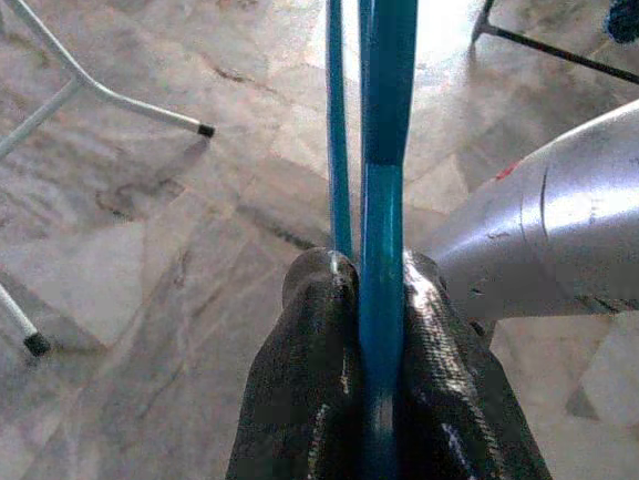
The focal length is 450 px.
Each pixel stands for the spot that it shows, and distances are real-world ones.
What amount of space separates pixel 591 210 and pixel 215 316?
634 millimetres

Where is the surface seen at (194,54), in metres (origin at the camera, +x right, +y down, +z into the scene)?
(-0.281, -0.417, 1.020)

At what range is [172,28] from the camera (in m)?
1.059

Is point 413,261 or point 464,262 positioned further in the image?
point 464,262

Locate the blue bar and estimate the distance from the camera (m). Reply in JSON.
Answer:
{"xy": [384, 125], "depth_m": 0.066}

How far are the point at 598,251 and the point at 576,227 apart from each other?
1.4 centimetres

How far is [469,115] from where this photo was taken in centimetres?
97.3

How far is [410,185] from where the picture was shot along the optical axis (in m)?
0.878

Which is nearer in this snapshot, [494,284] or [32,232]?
[494,284]

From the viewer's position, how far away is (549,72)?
1055 mm

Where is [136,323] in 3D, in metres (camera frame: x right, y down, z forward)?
(-0.297, 0.135, 0.738)

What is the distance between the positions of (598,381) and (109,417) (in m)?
0.772

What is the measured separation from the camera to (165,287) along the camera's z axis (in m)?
0.767

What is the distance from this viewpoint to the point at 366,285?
0.217ft

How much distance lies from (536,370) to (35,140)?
1017 mm

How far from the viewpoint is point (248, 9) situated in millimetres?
1104

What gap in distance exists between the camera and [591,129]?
0.214 metres

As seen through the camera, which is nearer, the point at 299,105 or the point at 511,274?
the point at 511,274
